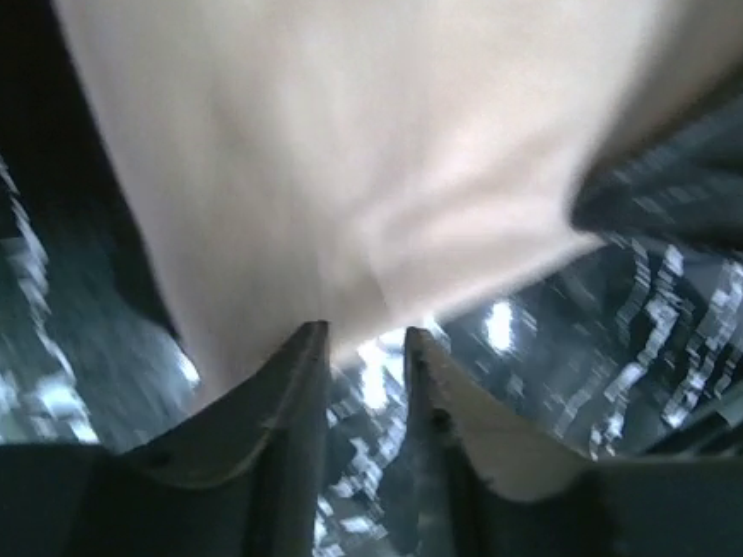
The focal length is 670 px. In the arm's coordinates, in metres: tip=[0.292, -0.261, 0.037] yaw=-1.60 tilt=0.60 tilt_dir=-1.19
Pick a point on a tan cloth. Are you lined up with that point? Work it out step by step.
Tan cloth: at (362, 55)
Spot straight below the gripper: (327, 299)
Offset right in the picture ~ 0.008 m
Offset up in the picture ~ 0.059 m
Picture right, in the arm's axes = (cos(yaw), sin(yaw)) = (cos(-1.60), sin(-1.60)) = (-0.029, -1.000)
Picture up, in the arm's axes = (-sin(yaw), cos(yaw)) = (1.000, -0.029)
Move = offset right * picture right + offset up * picture up = 0.008 * (-0.029, -1.000) + 0.059 * (1.000, -0.029) = (0.059, -0.010) m
New position = tip + move = (0.292, -0.261) + (0.059, -0.010) = (0.351, -0.271) m
Distance to move = sqrt(0.059**2 + (-0.010)**2) = 0.060 m
Lined up (within 0.02 m)? 0.060 >= 0.02, so no
